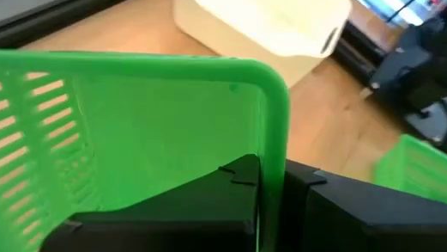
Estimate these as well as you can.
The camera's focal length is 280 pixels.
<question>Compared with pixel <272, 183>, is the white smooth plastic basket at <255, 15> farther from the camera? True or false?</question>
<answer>true</answer>
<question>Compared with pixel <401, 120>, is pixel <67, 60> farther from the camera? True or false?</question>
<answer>false</answer>
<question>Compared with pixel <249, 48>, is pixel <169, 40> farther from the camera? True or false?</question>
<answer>true</answer>
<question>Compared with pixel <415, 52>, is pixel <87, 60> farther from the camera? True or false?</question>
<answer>false</answer>
